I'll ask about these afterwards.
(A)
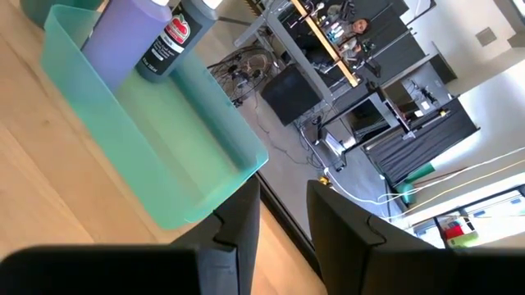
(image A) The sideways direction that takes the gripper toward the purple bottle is left.
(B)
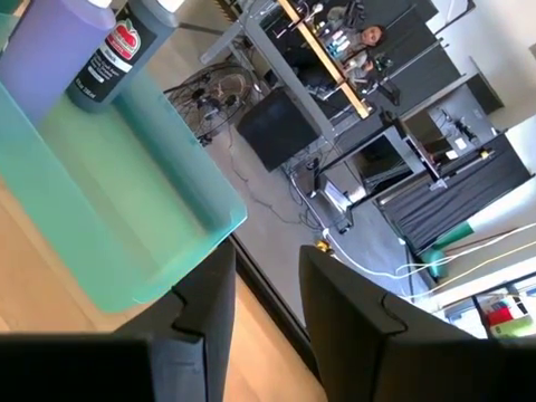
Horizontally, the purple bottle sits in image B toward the left.
